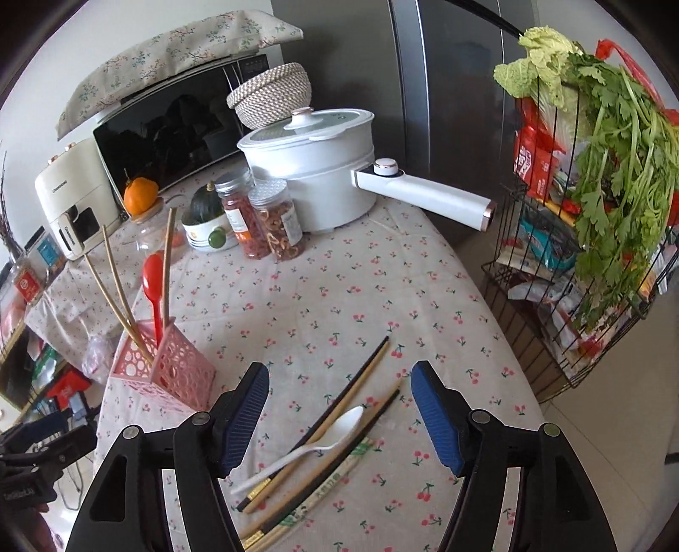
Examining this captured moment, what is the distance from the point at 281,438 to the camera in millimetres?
231

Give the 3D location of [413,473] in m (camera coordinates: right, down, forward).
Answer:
(0.064, 0.155, 0.189)

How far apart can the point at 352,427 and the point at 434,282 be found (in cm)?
21.2

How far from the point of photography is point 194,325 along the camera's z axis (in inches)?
13.59

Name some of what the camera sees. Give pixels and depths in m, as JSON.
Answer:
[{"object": "white plastic spoon", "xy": [323, 442], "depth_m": 0.224}, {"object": "long handle", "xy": [431, 197], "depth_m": 0.300}]

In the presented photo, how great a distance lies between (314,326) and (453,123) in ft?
1.789

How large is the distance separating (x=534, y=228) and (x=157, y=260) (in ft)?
1.556

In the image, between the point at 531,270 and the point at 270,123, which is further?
the point at 270,123

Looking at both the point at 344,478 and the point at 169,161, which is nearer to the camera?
the point at 344,478

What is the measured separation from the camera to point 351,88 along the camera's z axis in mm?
514

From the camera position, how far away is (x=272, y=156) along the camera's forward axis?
32.3 centimetres

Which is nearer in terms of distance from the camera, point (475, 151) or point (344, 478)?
point (344, 478)

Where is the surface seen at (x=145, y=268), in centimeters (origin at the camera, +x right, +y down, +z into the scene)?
(-18.3, -2.9, 19.3)

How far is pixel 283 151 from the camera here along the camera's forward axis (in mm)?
314

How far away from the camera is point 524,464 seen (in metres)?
0.056

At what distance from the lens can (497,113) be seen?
536mm

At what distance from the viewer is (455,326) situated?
0.285 meters

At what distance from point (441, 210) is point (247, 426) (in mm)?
313
